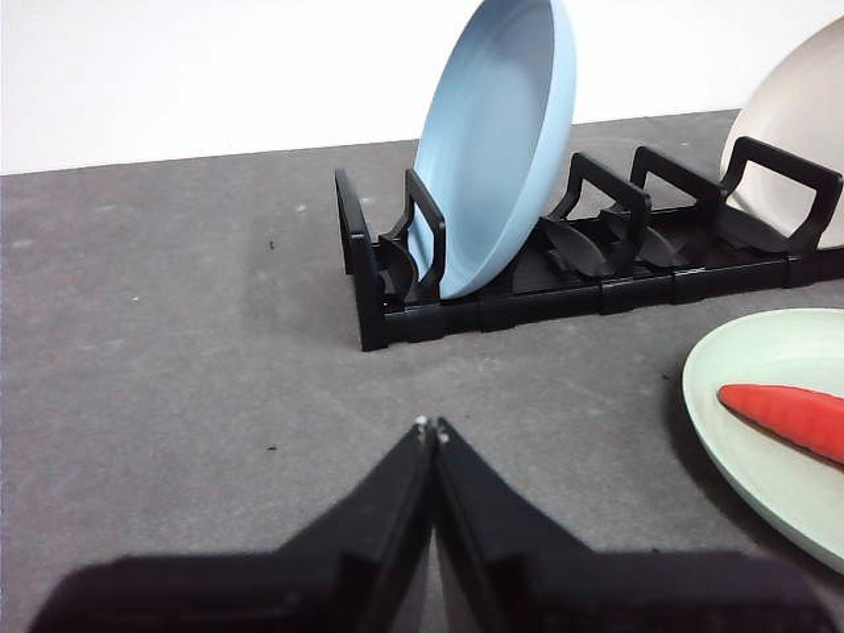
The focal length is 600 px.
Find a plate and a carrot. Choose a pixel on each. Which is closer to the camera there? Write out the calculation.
Plate: at (491, 152), depth: about 39.7 cm
Carrot: at (805, 416), depth: about 27.6 cm
Compare the depths: 27.6 < 39.7
Closer: carrot
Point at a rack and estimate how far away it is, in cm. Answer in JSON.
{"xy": [634, 256], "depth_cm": 39.0}
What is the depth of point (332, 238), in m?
0.50
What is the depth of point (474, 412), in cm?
31.7
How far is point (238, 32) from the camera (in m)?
0.65
